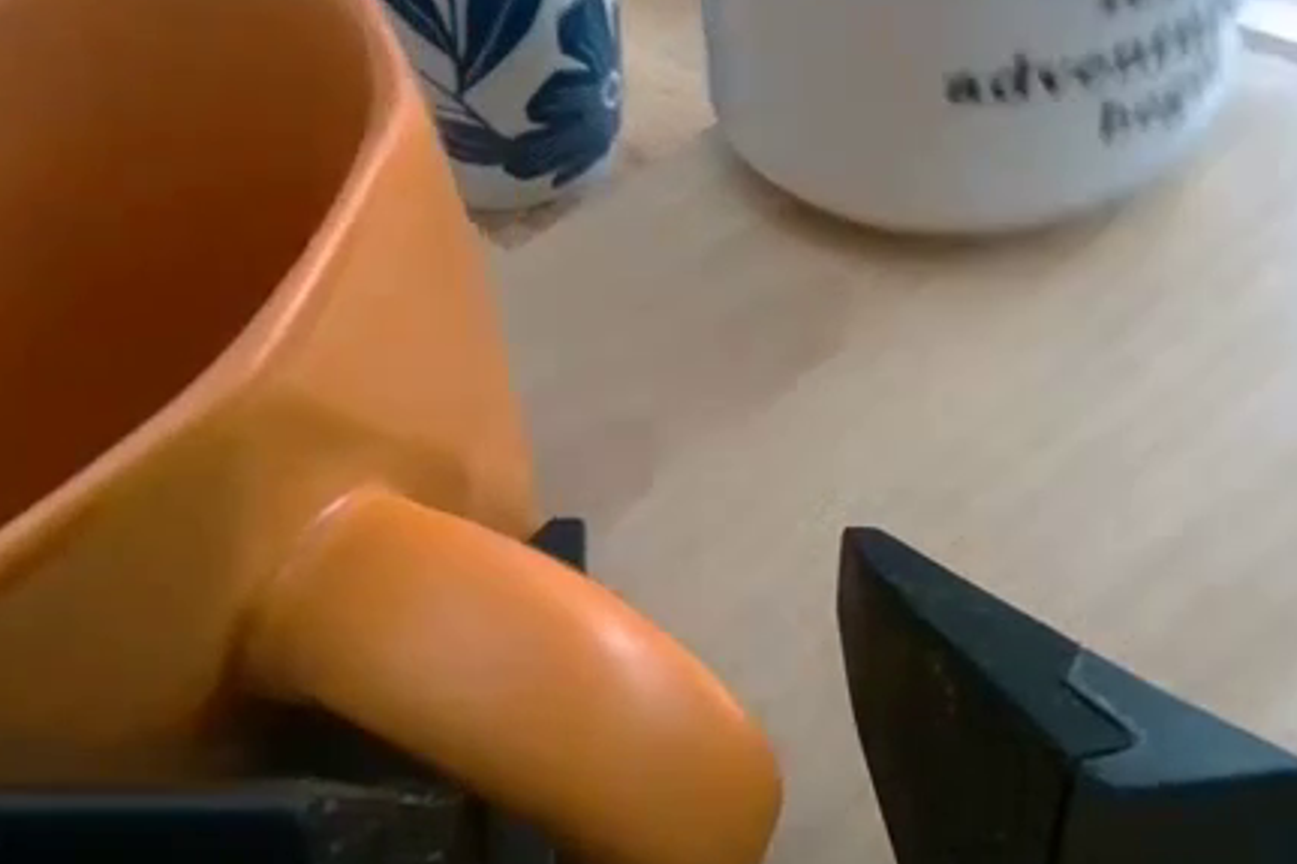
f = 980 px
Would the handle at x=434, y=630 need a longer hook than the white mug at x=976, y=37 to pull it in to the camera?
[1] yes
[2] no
2
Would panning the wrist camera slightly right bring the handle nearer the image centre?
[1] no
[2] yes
1
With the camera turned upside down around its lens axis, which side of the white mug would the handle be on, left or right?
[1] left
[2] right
2
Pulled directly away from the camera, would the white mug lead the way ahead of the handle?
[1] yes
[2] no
1
